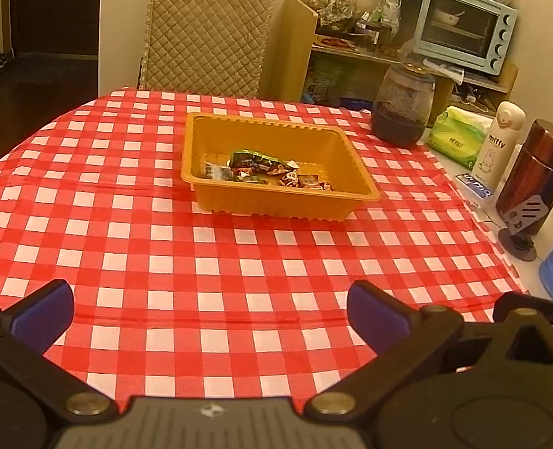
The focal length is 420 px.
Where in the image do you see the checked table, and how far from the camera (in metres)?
[166,253], 0.511 metres

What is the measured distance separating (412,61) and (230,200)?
1.19 meters

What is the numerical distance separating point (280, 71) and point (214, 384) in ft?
4.70

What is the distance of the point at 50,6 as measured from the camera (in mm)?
2631

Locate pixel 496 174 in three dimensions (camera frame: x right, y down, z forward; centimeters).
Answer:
(47.5, -9.4, 80.5)

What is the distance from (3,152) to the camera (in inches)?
71.91

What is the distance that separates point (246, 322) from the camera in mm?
458

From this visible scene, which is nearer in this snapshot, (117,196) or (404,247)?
(117,196)

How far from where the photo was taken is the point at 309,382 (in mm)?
414

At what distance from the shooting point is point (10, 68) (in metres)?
2.62

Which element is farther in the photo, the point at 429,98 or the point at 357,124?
the point at 357,124

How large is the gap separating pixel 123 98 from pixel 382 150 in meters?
0.57

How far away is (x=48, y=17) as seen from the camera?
268.0 centimetres

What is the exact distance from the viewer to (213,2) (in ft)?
4.26

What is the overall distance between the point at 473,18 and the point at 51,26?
3028 millimetres

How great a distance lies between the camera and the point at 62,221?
0.51m

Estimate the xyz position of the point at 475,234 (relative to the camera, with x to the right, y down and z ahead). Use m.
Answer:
(0.359, 0.025, 0.692)

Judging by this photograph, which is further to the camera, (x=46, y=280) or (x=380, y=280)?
(x=380, y=280)
